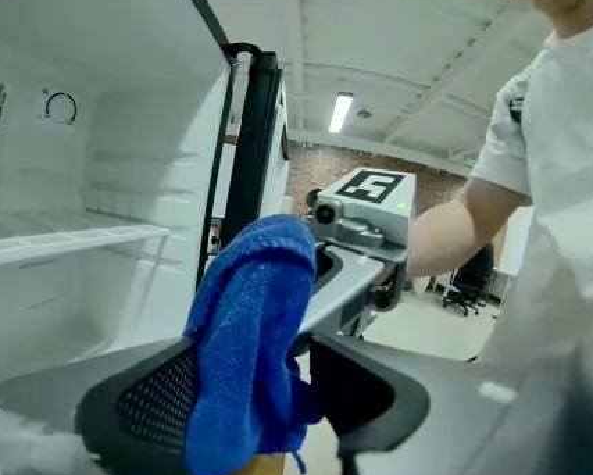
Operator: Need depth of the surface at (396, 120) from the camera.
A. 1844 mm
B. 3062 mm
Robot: B. 3062 mm
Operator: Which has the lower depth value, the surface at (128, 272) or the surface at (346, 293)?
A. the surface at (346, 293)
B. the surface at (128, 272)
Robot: A. the surface at (346, 293)
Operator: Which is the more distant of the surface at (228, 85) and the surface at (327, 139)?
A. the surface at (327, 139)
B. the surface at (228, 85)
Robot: A. the surface at (327, 139)
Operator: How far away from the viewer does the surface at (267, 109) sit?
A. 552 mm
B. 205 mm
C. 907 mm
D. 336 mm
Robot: B. 205 mm
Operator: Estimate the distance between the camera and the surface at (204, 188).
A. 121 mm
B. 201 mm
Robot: B. 201 mm
